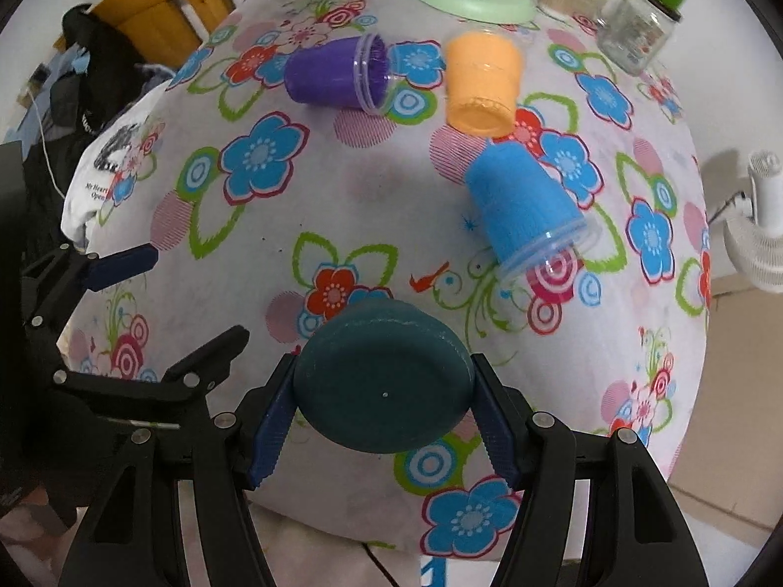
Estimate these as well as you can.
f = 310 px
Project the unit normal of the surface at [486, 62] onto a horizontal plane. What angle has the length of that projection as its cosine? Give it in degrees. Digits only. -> 66
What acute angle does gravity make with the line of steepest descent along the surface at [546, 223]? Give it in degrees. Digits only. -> 63
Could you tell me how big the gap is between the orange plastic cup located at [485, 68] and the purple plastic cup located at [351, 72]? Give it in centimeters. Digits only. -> 5
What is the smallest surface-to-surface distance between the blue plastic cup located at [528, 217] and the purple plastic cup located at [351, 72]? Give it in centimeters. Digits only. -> 8
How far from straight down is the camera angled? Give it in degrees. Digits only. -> 7
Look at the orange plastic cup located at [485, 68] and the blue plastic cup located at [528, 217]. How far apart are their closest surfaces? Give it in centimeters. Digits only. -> 3
